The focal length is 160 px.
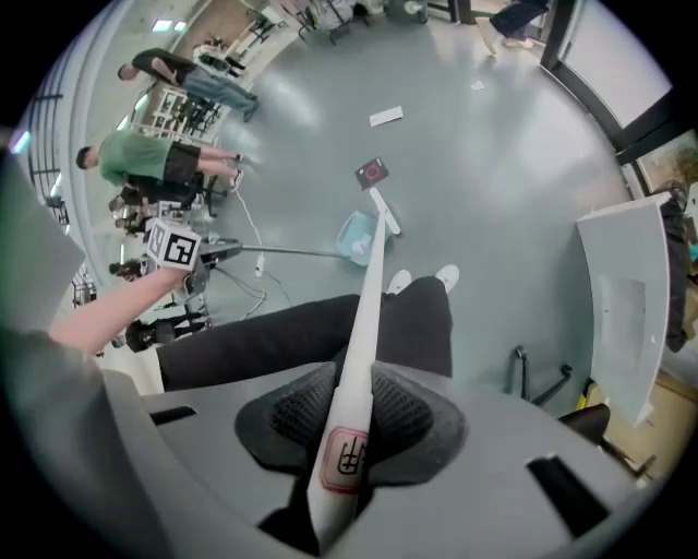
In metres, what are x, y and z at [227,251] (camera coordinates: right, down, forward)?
(-0.304, -0.071, 0.340)

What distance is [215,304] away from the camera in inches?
83.89

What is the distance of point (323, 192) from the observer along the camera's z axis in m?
1.040

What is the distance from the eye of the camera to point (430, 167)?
73.5 cm

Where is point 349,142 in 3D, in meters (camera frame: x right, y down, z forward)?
(-0.019, -0.917, 0.901)

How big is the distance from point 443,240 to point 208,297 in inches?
128.35

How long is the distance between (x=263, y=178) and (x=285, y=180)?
0.346 metres

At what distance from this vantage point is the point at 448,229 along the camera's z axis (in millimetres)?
755

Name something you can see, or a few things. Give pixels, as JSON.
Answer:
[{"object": "white broom handle", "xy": [365, 318]}]

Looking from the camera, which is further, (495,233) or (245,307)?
(245,307)

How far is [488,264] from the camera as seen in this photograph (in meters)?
0.691

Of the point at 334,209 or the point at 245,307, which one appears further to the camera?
the point at 245,307

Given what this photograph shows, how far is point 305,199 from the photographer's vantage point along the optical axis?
1.114 metres

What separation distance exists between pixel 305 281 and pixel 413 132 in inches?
47.87

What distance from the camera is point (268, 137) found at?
1.220m

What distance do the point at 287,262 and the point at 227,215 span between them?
50.84 inches

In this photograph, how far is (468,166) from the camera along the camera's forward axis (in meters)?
0.646

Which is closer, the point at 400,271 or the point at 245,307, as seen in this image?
the point at 400,271
